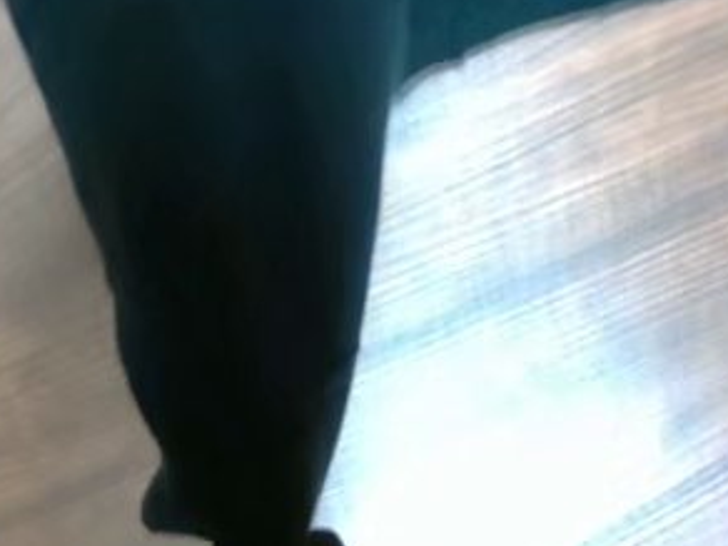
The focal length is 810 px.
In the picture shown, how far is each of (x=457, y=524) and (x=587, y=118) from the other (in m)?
0.180

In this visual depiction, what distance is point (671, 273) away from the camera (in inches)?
13.44

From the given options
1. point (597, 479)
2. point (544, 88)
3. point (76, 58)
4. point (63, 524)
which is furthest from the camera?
point (597, 479)

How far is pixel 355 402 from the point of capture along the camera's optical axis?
339 millimetres

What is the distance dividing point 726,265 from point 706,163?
0.044 meters

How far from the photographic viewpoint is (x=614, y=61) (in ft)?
1.039

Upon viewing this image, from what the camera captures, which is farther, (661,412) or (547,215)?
(661,412)

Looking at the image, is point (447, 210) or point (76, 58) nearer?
point (76, 58)

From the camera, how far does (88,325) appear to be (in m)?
0.318

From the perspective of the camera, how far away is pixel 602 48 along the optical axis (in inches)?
12.41

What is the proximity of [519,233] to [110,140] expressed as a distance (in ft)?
0.533

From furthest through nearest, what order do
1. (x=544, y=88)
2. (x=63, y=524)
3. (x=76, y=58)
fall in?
(x=63, y=524), (x=544, y=88), (x=76, y=58)

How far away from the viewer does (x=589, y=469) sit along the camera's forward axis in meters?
0.361

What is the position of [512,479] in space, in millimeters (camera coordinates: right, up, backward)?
(63, -89, -357)

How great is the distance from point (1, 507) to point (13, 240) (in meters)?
0.118

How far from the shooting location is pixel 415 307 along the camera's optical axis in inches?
13.08

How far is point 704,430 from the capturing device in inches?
14.24

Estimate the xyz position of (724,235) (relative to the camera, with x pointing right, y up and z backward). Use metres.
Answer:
(0.144, 0.015, -0.340)

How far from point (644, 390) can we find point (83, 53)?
26.3cm

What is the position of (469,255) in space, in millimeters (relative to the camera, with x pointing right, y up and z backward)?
(41, 7, -329)

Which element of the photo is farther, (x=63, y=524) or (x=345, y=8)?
(x=63, y=524)

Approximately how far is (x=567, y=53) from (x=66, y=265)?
209 millimetres

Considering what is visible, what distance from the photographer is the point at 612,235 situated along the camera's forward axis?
334 mm
